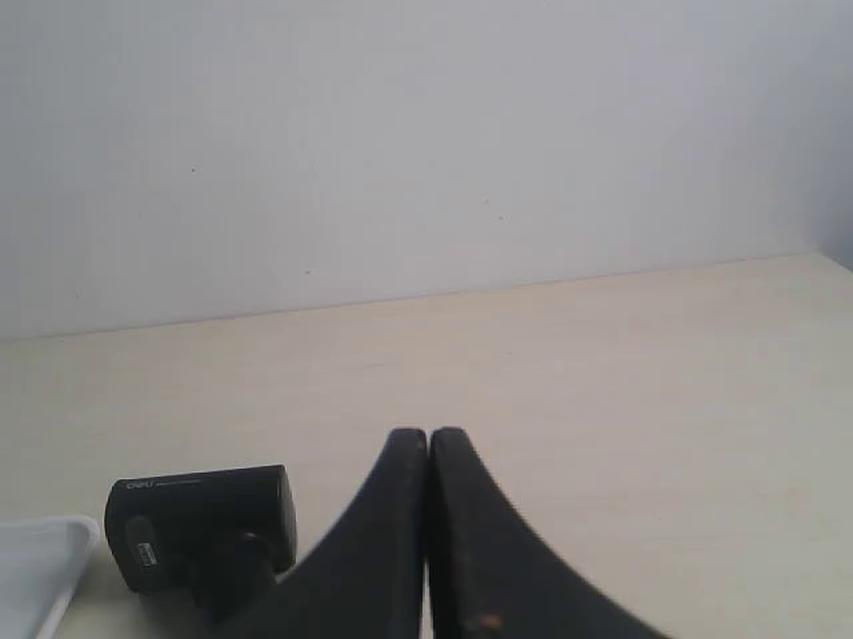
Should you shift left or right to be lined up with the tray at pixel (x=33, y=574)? Left.
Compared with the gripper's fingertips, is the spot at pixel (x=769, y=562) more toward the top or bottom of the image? Bottom.
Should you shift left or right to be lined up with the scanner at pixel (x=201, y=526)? Left.
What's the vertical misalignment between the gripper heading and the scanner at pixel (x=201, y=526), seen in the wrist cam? Down 0.166m.
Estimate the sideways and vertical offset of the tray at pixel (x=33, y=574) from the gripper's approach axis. Left 0.234m, down 0.227m.
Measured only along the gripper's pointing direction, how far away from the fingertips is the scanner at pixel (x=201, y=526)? 0.186m.
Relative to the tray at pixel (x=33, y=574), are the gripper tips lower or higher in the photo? Higher.
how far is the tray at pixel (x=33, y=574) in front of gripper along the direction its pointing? 0.218m.
